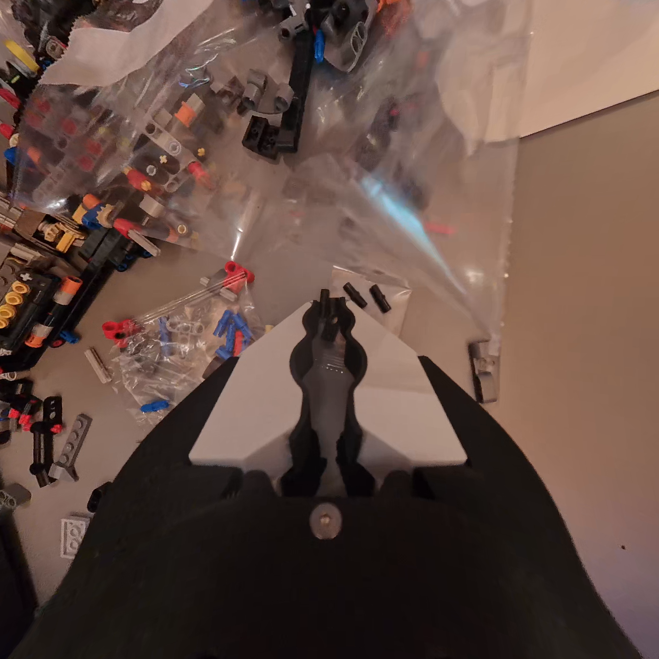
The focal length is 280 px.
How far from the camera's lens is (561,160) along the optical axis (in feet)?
0.46

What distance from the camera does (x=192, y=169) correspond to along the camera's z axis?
0.472ft

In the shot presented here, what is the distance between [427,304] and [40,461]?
250 mm

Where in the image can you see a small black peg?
[324,314]

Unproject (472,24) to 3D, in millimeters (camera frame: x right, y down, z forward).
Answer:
(73, -156, 141)

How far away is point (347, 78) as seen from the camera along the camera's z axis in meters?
0.15

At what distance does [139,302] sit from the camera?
16.9 cm

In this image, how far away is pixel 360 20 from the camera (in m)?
0.14

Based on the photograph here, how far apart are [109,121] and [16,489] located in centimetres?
22.6

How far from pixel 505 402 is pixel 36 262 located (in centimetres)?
26.2

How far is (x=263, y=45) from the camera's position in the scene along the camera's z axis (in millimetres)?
151

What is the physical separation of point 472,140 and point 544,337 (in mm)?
110

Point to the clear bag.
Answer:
(356,160)

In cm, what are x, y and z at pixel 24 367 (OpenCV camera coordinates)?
(-18.7, 2.3, 17.0)

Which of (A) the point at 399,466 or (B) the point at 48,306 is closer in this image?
(A) the point at 399,466

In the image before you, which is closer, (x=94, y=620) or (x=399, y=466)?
(x=94, y=620)

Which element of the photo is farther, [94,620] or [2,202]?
[2,202]

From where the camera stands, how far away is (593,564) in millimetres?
142

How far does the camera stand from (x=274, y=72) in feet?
0.49
